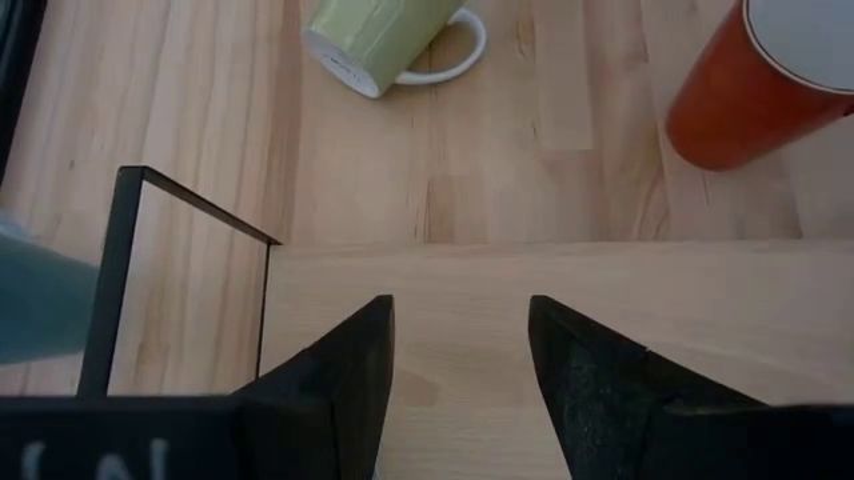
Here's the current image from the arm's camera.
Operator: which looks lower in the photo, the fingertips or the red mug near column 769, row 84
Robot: the fingertips
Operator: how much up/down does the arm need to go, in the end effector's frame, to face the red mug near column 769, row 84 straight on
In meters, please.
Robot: up by 0.058
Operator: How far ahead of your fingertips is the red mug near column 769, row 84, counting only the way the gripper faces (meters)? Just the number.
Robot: 0.156
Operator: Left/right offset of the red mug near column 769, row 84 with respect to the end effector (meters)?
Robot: right by 0.176
